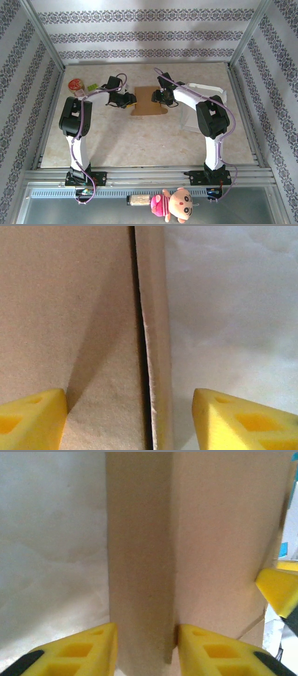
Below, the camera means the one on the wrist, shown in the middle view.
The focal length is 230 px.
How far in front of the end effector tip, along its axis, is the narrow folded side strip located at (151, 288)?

0.6 centimetres

